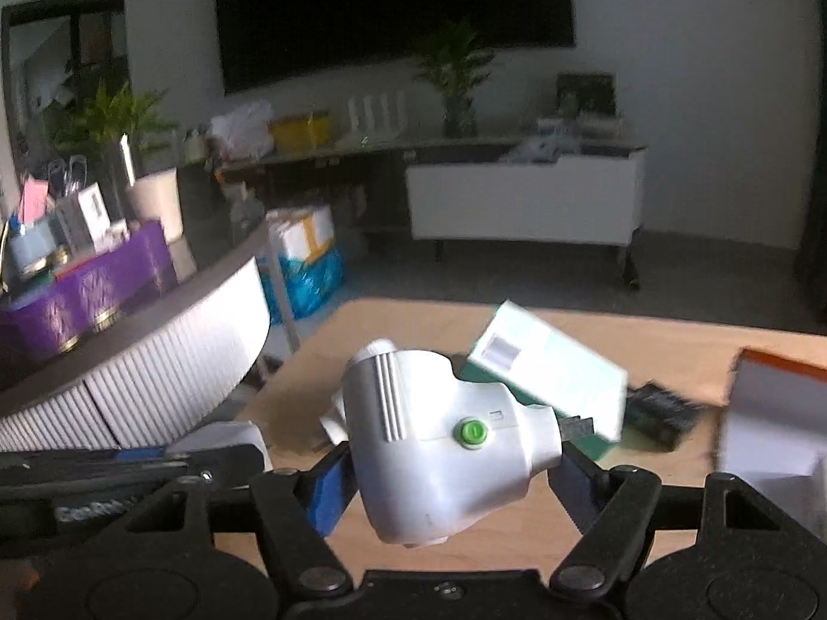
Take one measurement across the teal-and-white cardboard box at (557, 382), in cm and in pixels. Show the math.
True size: about 9.6 cm
Edge pixels: (480, 335), (622, 421)
Apparent size = sqrt((622 - 480)^2 + (421 - 335)^2) = 166 px
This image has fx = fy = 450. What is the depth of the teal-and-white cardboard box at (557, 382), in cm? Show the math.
Depth = focal length * true size / apparent size = 450 * 9.6 / 166 = 26.0 cm
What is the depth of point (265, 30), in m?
1.249
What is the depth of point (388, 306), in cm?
43.8
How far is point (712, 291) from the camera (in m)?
1.159
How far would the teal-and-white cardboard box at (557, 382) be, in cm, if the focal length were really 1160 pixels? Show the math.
Depth = focal length * true size / apparent size = 1160 * 9.6 / 166 = 67.1 cm
